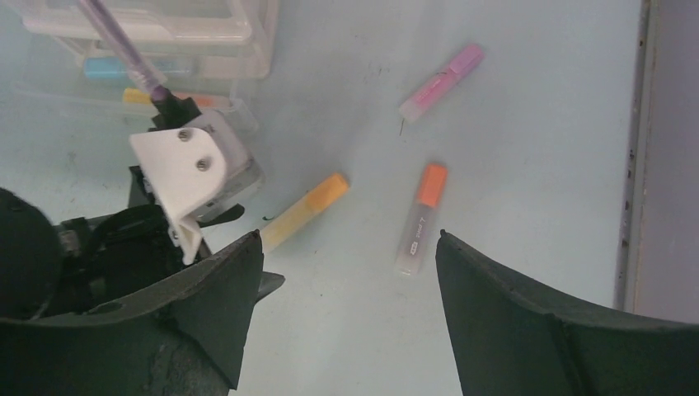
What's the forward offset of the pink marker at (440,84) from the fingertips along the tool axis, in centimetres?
Around 26.2 cm.
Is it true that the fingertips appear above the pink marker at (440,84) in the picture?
No.
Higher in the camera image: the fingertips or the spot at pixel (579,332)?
The fingertips.
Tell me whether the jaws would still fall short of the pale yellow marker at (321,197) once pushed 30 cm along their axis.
No.
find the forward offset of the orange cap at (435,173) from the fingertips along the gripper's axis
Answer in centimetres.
Around 17.1 cm.
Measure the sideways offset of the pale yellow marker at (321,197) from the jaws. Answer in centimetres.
2.9 cm left.
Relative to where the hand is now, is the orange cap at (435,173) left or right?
Right.
